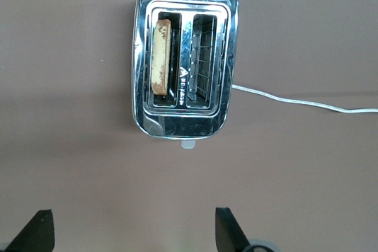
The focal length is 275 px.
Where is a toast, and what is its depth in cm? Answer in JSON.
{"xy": [161, 59], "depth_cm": 41.8}
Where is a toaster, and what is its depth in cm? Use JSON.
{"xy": [208, 123], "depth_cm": 42.9}
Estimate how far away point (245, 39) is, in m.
0.584
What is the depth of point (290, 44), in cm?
59.0
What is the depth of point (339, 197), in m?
0.680
